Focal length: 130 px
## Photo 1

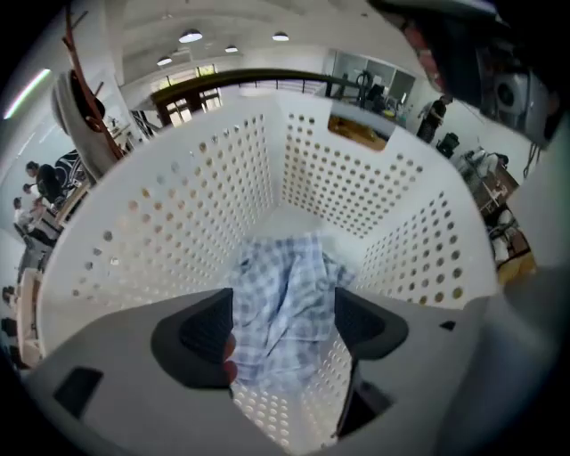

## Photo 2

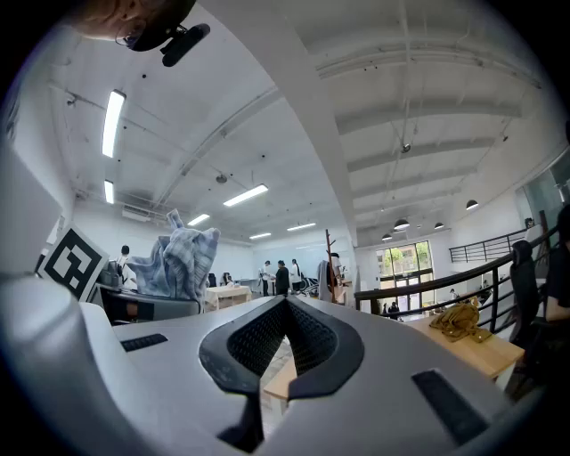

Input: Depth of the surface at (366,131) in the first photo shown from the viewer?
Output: 54.9 centimeters
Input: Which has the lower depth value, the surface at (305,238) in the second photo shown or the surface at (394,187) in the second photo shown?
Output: the surface at (394,187) in the second photo shown
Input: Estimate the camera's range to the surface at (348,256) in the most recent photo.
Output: 603.1 centimeters
